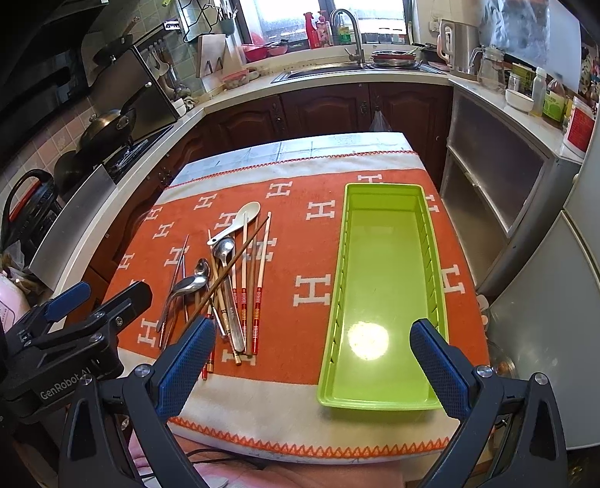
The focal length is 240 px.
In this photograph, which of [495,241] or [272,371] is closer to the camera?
[272,371]

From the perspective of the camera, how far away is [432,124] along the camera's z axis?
34.91 inches

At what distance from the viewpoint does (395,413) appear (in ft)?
0.572

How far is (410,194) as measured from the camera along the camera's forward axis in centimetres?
32.5

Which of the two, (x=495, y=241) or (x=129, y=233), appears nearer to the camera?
(x=129, y=233)

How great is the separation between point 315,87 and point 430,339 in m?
1.020

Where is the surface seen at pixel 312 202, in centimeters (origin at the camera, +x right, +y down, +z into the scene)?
(2.1, -7.2, 40.2)

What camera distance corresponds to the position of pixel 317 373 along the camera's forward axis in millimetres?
221

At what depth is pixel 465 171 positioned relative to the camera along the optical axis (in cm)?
76.3

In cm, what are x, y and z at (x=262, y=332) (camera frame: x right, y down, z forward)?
(-4.5, 10.4, 26.6)

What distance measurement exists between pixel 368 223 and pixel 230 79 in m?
1.284

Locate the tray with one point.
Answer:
(332, 299)

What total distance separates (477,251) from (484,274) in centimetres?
11.6

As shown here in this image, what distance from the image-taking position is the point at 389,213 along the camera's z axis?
346mm

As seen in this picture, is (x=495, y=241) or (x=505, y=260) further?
(x=495, y=241)

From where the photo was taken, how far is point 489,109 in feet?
1.640

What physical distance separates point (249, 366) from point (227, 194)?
0.356 m

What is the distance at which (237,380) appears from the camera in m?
0.231
